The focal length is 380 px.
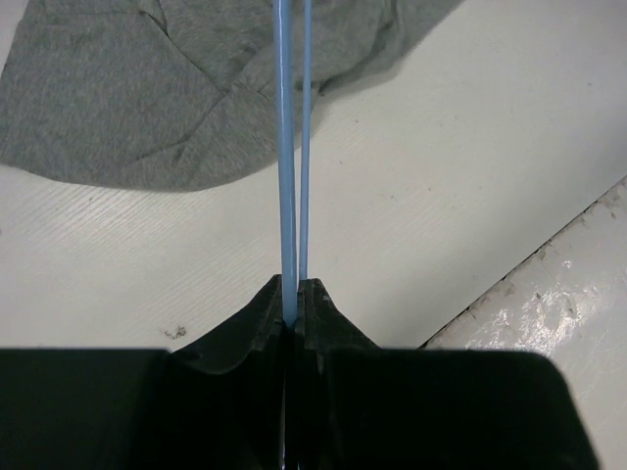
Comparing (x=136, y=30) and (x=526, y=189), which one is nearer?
(x=136, y=30)

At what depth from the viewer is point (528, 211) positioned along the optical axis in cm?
35.4

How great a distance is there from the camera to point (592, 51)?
364mm

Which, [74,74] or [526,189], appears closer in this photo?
[74,74]

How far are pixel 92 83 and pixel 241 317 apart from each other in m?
0.297

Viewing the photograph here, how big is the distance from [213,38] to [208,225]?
150 millimetres

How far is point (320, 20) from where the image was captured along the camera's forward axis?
1.026 ft

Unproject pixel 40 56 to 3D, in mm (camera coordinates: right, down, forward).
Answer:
(-214, -147, 301)

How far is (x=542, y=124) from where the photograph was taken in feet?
1.170

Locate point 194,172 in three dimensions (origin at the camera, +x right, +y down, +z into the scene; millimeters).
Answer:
(-92, -55, 307)

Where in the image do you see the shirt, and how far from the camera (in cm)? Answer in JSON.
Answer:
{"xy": [127, 98], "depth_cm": 30.4}

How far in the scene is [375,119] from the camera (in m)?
0.336

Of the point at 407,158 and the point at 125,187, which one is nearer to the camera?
the point at 125,187

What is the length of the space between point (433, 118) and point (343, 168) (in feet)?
0.314

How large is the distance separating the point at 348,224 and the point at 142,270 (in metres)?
0.175

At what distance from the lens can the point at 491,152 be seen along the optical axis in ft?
1.148

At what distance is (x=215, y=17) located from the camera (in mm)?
305

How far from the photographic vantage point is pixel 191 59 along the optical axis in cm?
30.5
